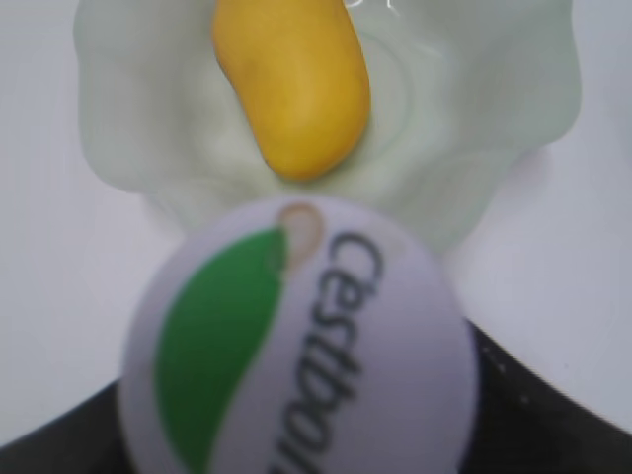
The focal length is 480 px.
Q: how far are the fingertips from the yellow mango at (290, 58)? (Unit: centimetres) approx. 11.6 centimeters
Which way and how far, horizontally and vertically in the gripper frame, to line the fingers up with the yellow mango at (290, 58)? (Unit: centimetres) 1.3 centimeters left / 6.3 centimeters up
